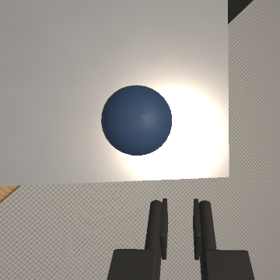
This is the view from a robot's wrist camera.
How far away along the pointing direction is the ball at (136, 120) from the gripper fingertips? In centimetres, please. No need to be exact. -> Roughly 9 cm
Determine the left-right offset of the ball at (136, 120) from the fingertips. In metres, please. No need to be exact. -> 0.04 m to the left
